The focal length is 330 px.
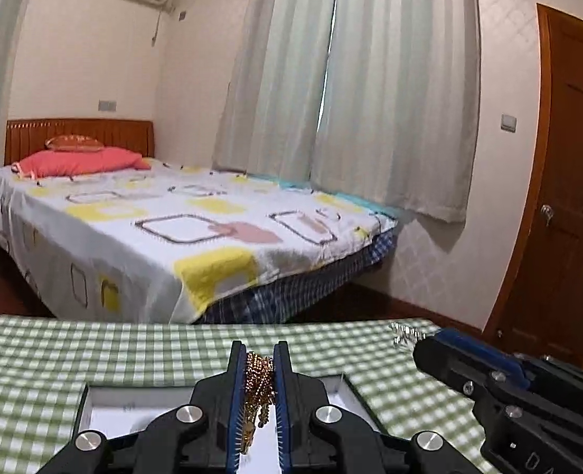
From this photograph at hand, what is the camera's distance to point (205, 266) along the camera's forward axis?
0.616m

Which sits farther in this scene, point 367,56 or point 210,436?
point 367,56

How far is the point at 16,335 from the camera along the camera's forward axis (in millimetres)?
385

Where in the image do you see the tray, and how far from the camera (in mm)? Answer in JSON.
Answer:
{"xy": [113, 396], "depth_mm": 300}

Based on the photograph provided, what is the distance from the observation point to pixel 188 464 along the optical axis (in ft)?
0.187

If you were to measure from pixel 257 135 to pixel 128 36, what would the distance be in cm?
162.6

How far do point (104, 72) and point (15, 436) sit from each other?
9.148ft

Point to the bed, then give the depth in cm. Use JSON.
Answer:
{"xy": [181, 225], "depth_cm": 82.5}

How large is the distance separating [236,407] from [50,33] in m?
2.808

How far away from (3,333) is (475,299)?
196.9 centimetres

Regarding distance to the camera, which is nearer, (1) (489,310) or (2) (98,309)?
(2) (98,309)

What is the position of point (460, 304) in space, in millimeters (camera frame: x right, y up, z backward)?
(971, -353, -1650)

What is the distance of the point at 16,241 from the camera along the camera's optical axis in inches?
43.51

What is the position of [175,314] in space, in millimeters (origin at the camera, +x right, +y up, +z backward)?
(-209, -137, -549)

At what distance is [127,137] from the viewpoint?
246.6 centimetres

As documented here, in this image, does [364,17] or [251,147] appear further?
[251,147]

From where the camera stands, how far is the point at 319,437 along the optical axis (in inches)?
2.76

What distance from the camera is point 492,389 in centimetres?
9.7

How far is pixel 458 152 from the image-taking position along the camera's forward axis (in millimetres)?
1471
